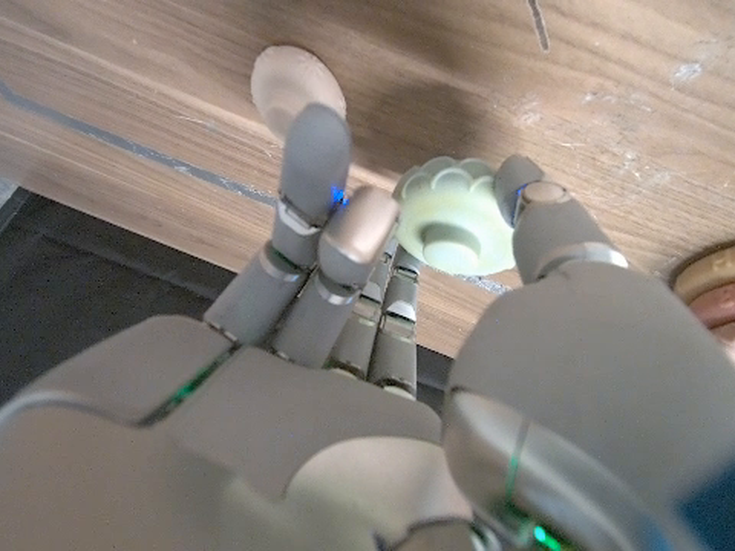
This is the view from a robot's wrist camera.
Operator: Does point [161, 121] sit beyond the 50 cm mark from the camera?
A: No
B: Yes
Robot: A
Operator: How far into the scene is the beige disc located at [294, 81], counting from the camera?
A: 64.1 cm
B: 8.5 cm
C: 16.6 cm
D: 32.6 cm
Robot: C
Operator: does point [424, 37] sit closer to the lens than point [91, 74] does
A: No
B: Yes
Robot: B
